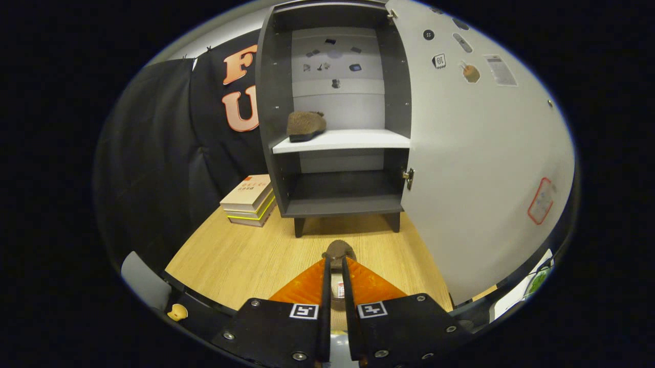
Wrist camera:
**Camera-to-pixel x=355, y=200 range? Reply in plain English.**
The distance between the camera and pixel x=355, y=200 comes out to 46.0 cm.

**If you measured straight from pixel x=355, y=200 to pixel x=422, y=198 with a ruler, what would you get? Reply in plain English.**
Pixel x=355, y=200 and pixel x=422, y=198 are 19.5 cm apart.

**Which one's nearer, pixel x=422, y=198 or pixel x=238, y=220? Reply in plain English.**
Checking pixel x=422, y=198 against pixel x=238, y=220, the one with less depth is pixel x=422, y=198.

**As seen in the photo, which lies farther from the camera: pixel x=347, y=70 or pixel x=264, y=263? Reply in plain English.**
Between pixel x=347, y=70 and pixel x=264, y=263, the object deeper in the scene is pixel x=347, y=70.

